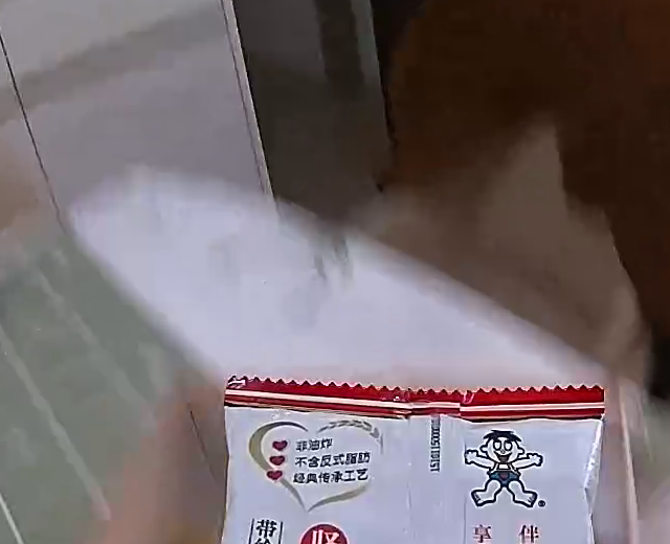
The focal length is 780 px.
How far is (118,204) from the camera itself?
0.66m

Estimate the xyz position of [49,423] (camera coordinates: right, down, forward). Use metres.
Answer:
(-0.173, 0.085, 0.443)

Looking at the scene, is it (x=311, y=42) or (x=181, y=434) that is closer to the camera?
(x=181, y=434)

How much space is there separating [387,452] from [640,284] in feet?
2.55

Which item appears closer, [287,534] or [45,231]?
[287,534]

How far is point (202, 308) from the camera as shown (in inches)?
20.43

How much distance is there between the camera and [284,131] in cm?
296.8

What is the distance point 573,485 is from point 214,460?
258 millimetres

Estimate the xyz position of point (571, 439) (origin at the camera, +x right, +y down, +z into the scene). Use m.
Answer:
(0.039, 0.028, 0.124)

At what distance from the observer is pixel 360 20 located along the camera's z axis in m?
3.11

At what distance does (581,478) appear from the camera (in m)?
0.12

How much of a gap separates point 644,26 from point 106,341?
66.9 centimetres

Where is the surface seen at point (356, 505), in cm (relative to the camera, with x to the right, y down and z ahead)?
(0.3, 3.7, 12.2)

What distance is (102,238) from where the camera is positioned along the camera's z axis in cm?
62.8

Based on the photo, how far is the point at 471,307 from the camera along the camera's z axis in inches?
18.24

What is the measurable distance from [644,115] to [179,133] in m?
0.91

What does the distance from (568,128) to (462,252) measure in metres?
0.22

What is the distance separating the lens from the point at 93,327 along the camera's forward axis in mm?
522

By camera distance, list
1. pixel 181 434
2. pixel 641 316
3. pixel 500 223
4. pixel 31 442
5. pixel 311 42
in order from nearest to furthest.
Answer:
pixel 181 434 → pixel 31 442 → pixel 641 316 → pixel 500 223 → pixel 311 42

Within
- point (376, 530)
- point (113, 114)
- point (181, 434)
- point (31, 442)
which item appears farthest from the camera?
point (113, 114)

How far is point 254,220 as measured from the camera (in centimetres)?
60.7

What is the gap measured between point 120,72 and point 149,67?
0.05m

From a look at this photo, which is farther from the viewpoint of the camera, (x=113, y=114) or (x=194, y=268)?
(x=113, y=114)
